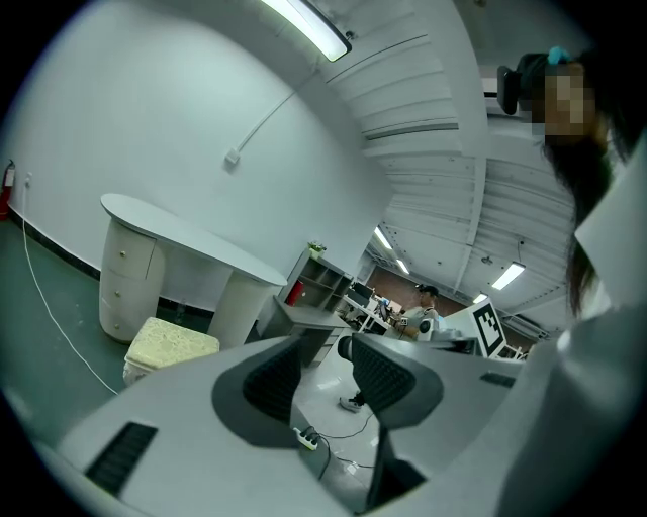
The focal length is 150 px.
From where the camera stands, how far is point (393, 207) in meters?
2.863

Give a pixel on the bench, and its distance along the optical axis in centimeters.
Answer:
[192, 237], 69.0 centimeters

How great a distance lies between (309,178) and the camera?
1.418 meters

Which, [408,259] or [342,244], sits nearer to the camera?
[342,244]

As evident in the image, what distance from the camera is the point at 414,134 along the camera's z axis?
118.2 centimetres

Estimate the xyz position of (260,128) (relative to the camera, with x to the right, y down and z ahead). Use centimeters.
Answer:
(-53.3, -108.5, 98.8)

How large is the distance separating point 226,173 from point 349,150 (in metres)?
1.336

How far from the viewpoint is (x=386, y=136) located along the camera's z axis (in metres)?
1.444

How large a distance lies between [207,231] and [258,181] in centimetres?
58.9

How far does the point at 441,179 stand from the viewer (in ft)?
4.982

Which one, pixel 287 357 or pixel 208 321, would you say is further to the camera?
pixel 208 321

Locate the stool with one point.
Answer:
(169, 343)

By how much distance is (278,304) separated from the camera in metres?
1.534

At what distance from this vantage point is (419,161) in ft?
4.936

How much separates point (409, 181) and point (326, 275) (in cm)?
182.9

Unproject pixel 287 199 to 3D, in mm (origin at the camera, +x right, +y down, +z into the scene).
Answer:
(-348, -562, 1368)

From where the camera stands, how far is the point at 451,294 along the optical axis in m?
4.076

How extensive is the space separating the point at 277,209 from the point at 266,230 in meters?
0.223

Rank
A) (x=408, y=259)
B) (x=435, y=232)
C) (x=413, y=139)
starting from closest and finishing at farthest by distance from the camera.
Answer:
(x=413, y=139) < (x=435, y=232) < (x=408, y=259)
